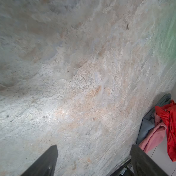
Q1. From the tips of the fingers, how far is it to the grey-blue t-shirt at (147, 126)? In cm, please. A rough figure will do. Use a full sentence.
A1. The straight-line distance between the gripper tips and the grey-blue t-shirt at (147, 126) is 35 centimetres.

